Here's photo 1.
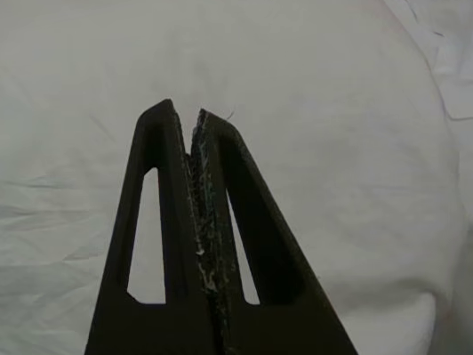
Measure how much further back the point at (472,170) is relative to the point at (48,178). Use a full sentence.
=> The range offset of the point at (472,170) beyond the point at (48,178) is 11.7 cm.
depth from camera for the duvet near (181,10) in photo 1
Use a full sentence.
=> Judging by eye, the duvet near (181,10) in photo 1 is 40.2 cm from the camera.
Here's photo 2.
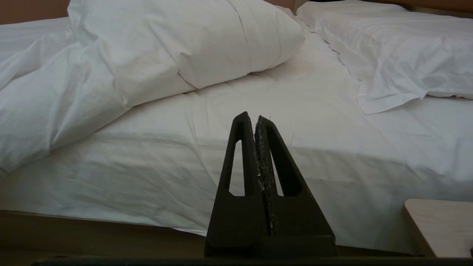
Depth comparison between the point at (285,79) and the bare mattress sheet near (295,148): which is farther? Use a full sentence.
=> Of the point at (285,79) and the bare mattress sheet near (295,148), the more distant from the viewpoint is the point at (285,79).
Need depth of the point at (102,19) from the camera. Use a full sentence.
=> The depth of the point at (102,19) is 47.8 cm.
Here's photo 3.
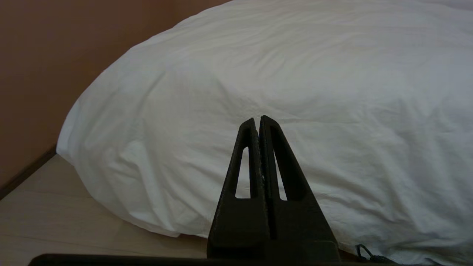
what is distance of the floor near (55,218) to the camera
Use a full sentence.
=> The z-distance from the camera to the floor near (55,218) is 91.6 cm.
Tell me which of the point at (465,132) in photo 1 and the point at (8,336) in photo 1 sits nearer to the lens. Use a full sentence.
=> Between the point at (465,132) in photo 1 and the point at (8,336) in photo 1, the one that comes first in depth is the point at (8,336) in photo 1.
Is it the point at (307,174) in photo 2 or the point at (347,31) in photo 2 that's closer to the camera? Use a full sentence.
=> Of the point at (307,174) in photo 2 and the point at (347,31) in photo 2, the shallower in depth is the point at (307,174) in photo 2.
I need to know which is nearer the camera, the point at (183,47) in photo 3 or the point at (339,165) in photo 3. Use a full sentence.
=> For the point at (183,47) in photo 3 versus the point at (339,165) in photo 3, closer to the camera is the point at (339,165) in photo 3.
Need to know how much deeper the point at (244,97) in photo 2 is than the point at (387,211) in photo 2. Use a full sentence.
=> With the point at (387,211) in photo 2 set to zero depth, the point at (244,97) in photo 2 sits at 9.9 cm.
